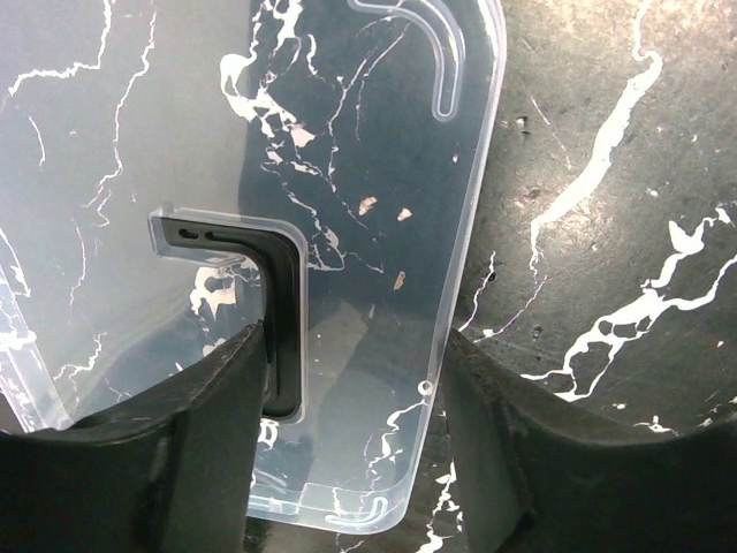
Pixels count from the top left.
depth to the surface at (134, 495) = 0.058 m.
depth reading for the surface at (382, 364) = 0.172 m.
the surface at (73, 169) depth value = 0.144 m.
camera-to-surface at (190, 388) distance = 0.090 m.
